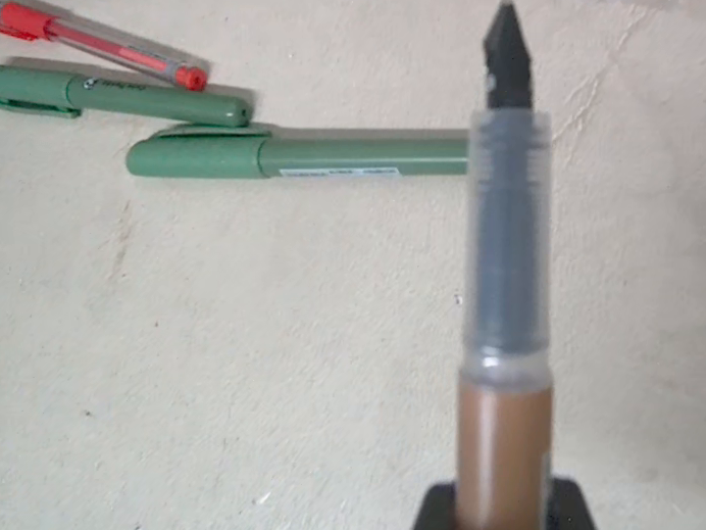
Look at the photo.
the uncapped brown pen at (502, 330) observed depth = 3.2 in
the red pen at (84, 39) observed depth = 11.7 in
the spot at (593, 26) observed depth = 7.4 in
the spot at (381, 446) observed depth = 8.4 in
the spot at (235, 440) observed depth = 9.5 in
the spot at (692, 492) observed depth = 6.6 in
